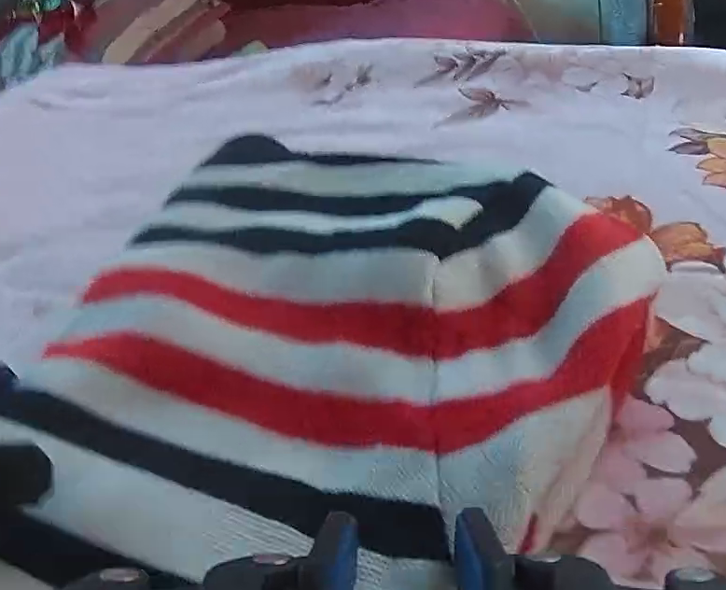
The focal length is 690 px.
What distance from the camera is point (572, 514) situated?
0.198 meters

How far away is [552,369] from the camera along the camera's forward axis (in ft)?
0.633

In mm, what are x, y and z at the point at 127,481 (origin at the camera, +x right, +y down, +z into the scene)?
(-71, 54, 193)

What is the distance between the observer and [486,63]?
17.46 inches

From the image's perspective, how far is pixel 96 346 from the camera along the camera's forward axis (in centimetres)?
23.7

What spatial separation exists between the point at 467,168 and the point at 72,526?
204 millimetres

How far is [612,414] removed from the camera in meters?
0.216

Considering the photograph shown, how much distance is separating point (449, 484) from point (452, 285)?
77mm

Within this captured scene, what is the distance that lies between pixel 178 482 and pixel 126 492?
17 mm

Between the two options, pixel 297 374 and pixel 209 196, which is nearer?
pixel 297 374

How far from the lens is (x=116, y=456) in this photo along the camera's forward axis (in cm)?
20.1

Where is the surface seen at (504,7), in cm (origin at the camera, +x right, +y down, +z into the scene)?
(32.9, -70.5, 156.3)

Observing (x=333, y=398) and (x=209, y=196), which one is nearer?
(x=333, y=398)

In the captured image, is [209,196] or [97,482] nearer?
[97,482]

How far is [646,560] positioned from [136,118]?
20.50 inches

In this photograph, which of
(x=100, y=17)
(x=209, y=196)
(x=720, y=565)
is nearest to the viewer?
(x=720, y=565)

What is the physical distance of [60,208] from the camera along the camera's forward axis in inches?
18.06

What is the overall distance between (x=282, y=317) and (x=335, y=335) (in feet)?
0.077

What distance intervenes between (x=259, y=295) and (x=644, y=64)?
0.290m

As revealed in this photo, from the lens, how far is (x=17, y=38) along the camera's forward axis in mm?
1593

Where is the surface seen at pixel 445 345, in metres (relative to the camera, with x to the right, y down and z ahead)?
(0.025, 0.015, 0.209)

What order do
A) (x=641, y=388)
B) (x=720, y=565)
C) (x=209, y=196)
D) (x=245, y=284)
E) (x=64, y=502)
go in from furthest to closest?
(x=209, y=196)
(x=245, y=284)
(x=641, y=388)
(x=64, y=502)
(x=720, y=565)

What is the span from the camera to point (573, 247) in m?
0.229
